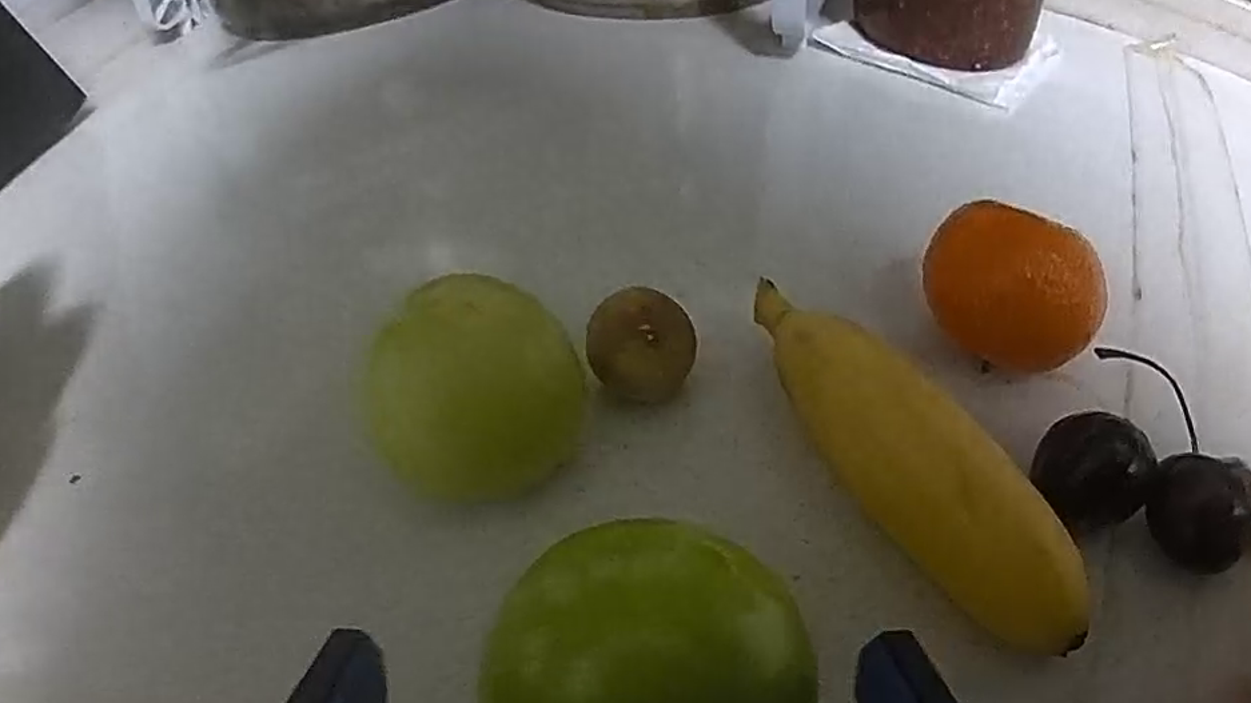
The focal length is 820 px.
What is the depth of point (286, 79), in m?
0.351
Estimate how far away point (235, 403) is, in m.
0.205
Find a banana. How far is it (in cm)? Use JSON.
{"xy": [899, 442], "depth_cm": 15.2}
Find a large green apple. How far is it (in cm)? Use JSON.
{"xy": [646, 670], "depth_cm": 10.3}
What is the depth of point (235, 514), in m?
0.180
